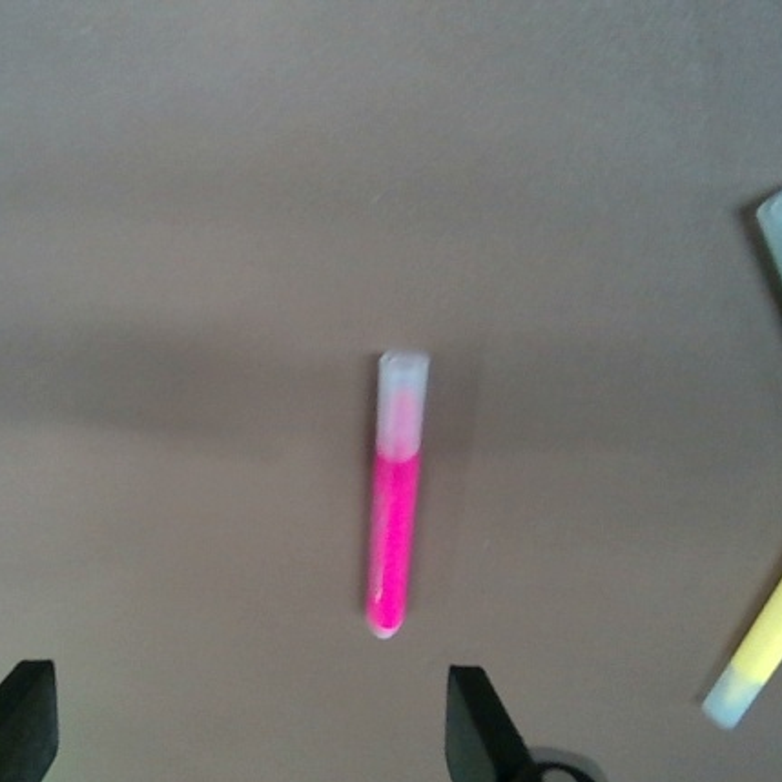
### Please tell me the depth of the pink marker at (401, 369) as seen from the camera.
230 mm

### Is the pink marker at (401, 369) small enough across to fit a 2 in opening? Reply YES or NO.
YES

